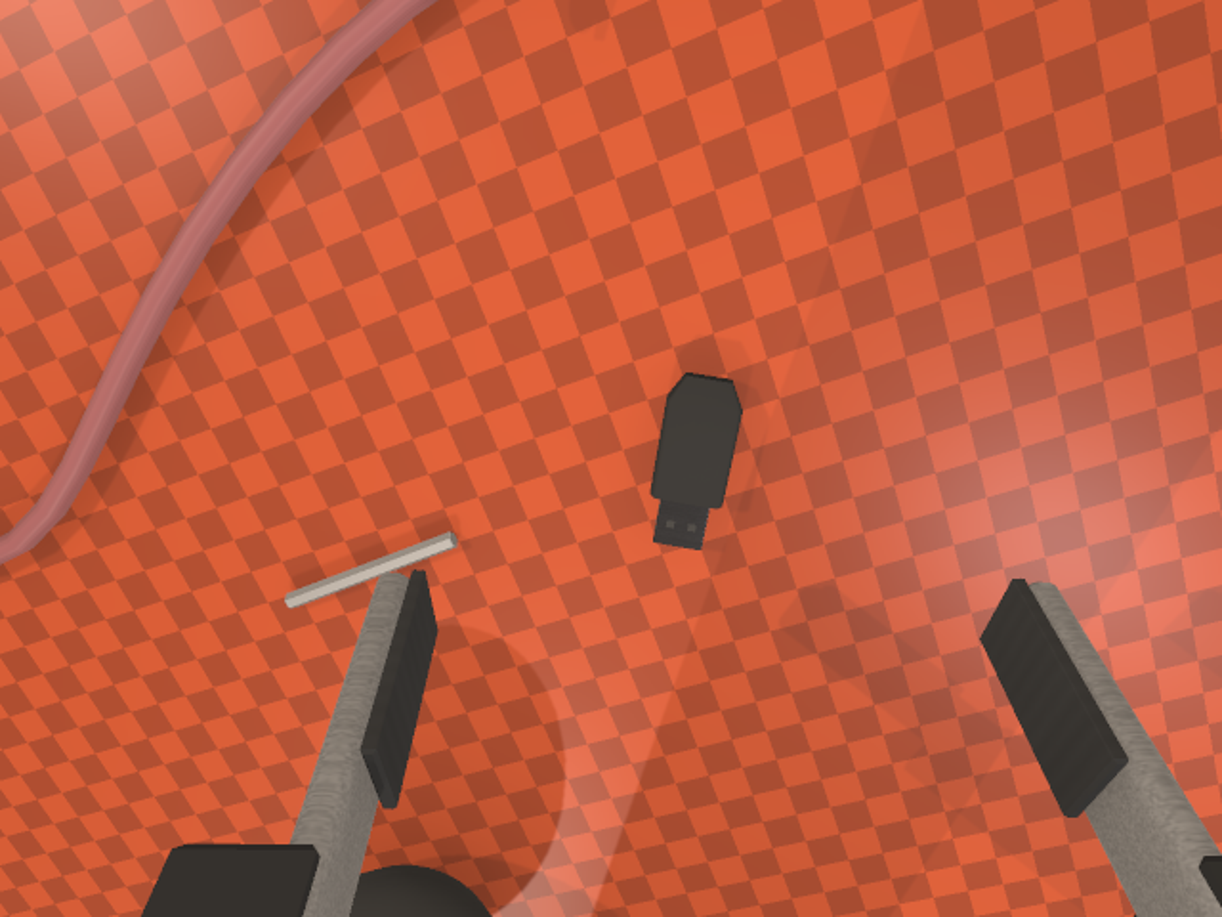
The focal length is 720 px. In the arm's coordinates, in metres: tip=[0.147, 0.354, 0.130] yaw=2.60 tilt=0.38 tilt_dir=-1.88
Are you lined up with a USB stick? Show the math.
USB stick: pixel (694, 457)
Spot straight below the gripper: (701, 481)
Offset right in the picture ≈ -0.003 m
Offset up in the picture ≈ 0.007 m
Picture right, in the arm's axes = (cos(yaw), sin(yaw)) = (cos(2.60), sin(2.60)) = (-0.857, 0.516)
Picture up, in the arm's axes = (-sin(yaw), cos(yaw)) = (-0.516, -0.857)
Move = offset right * picture right + offset up * picture up = -0.003 * (-0.857, 0.516) + 0.007 * (-0.516, -0.857) = (-0.001, -0.008) m
New position = tip + move = (0.147, 0.354) + (-0.001, -0.008) = (0.146, 0.346) m
Distance to move = sqrt((-0.001)^2 + (-0.008)^2) = 0.008 m
Lined up (within 0.02 m)? 0.008 < 0.02, so yes
